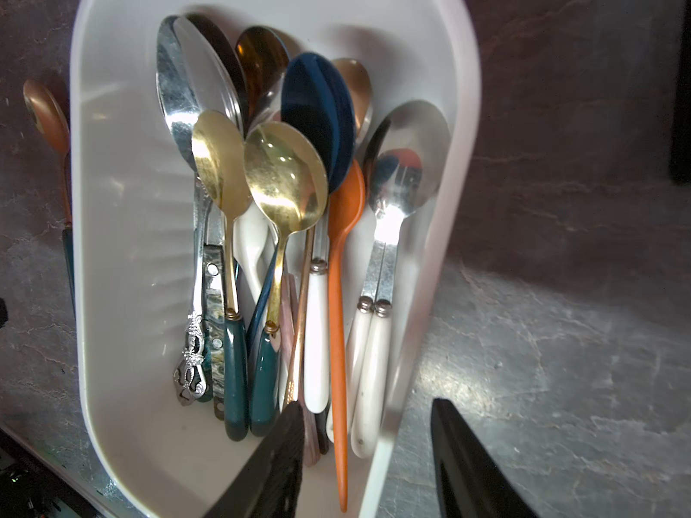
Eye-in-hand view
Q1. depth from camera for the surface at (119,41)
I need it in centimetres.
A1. about 13.9 cm

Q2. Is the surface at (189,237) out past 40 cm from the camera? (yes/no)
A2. no

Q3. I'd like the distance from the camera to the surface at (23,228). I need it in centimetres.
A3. about 29.3 cm

